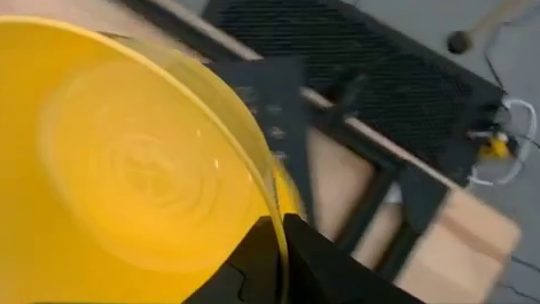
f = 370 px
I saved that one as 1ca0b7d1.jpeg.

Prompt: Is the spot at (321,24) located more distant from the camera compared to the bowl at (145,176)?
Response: Yes

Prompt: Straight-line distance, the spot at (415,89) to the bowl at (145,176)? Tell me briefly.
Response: Roughly 68.7 cm.

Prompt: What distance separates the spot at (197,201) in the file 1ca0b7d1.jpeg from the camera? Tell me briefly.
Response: It's 13.9 cm away.

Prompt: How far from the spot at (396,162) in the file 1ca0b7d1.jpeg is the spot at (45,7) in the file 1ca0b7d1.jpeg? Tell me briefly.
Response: roughly 40.9 cm

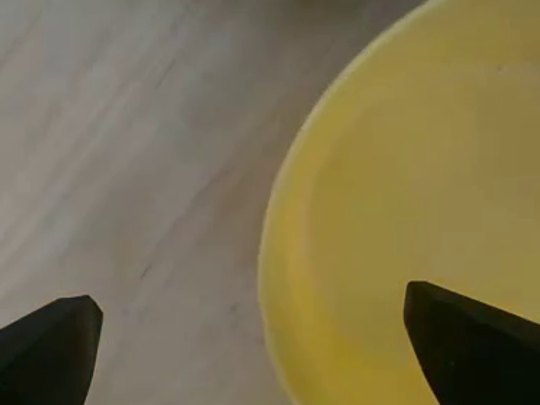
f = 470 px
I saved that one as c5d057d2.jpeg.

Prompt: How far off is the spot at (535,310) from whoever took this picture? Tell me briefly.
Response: I'd estimate 15.6 cm.

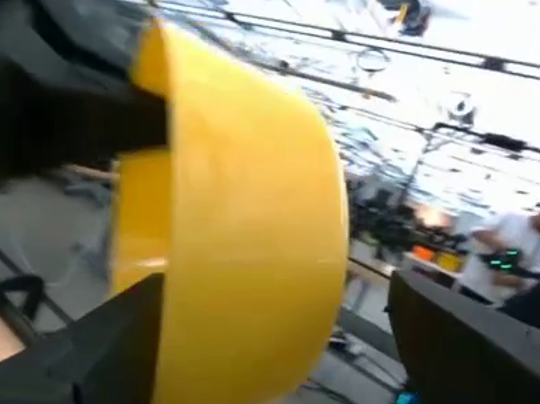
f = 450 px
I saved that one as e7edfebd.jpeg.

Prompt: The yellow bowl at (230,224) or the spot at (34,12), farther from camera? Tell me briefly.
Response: The spot at (34,12) is the more distant one.

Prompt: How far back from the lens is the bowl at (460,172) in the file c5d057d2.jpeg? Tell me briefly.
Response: Around 14.3 cm.

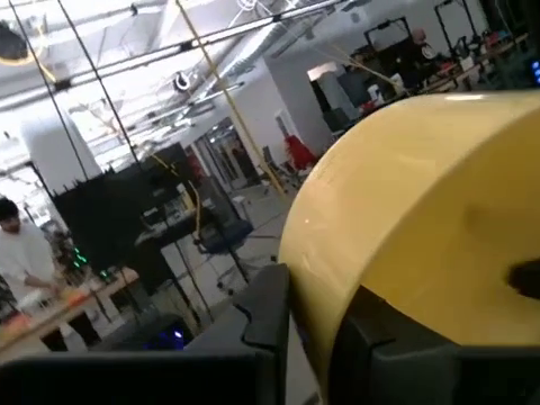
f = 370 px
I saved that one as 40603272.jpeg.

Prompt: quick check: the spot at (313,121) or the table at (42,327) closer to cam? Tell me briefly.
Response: The table at (42,327), I think.

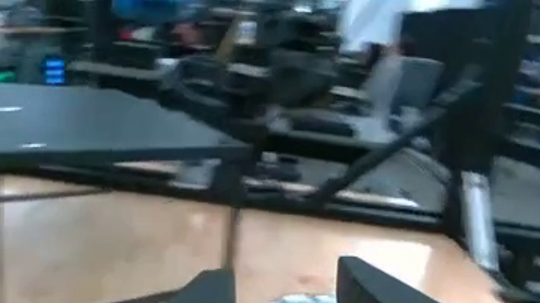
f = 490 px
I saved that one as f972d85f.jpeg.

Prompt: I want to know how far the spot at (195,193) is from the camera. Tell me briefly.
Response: Estimated at 75.0 cm.

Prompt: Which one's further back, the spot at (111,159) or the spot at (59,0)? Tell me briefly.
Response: The spot at (59,0).

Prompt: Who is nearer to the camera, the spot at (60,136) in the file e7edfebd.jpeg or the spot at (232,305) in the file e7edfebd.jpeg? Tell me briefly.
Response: That's the spot at (232,305) in the file e7edfebd.jpeg.

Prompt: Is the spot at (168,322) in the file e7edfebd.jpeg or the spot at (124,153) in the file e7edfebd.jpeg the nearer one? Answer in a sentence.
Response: The closer one is the spot at (168,322) in the file e7edfebd.jpeg.

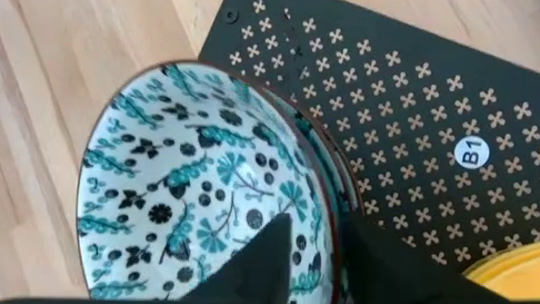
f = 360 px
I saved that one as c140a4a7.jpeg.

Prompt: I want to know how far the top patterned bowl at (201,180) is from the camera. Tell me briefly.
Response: It's about 17.0 cm away.

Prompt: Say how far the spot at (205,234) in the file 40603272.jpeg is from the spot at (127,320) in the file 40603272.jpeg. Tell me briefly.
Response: Looks like 98.0 cm.

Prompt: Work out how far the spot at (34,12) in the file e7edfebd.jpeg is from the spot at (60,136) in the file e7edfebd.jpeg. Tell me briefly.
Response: roughly 4.6 cm

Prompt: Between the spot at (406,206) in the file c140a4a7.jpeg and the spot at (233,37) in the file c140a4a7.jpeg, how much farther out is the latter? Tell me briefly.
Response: 3.4 cm behind.

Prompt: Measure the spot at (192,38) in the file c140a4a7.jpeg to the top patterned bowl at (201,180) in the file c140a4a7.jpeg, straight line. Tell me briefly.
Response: Approximately 26.7 cm.

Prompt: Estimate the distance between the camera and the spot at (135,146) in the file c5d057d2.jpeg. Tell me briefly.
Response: It's 13.4 cm away.

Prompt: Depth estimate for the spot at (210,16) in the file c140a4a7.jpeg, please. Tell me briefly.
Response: 38.9 cm.

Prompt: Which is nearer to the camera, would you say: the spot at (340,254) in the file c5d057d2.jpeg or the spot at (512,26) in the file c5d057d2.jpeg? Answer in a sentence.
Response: The closer one is the spot at (512,26) in the file c5d057d2.jpeg.

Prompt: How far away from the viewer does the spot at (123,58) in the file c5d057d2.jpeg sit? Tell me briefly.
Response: Looks like 12.8 cm.

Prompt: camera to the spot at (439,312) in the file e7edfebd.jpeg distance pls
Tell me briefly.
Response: I'd say 8.7 cm.

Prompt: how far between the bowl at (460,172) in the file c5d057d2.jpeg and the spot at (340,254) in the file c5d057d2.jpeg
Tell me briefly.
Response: 4.1 cm

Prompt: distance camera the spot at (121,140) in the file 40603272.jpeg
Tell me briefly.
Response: 404.7 cm from the camera.

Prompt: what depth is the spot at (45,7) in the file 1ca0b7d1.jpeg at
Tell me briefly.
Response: Somewhere near 37.7 cm.

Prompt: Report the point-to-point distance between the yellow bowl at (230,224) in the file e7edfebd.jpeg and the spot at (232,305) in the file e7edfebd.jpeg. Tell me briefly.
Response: Somewhere around 1.8 cm.

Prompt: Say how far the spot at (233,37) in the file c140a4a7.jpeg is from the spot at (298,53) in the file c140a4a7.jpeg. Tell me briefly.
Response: Close to 4.0 cm.

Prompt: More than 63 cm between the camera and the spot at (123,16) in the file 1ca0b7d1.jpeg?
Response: No

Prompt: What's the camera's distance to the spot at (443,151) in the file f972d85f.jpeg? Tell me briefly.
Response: 77.2 cm.

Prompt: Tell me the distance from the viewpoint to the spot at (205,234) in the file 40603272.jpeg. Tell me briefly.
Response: That's 327.3 cm.

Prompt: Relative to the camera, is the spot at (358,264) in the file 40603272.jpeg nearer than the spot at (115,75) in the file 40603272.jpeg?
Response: Yes

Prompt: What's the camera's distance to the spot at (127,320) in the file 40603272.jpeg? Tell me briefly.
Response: 263.1 cm or so.

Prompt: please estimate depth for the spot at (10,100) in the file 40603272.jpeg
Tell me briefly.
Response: Looks like 365.7 cm.

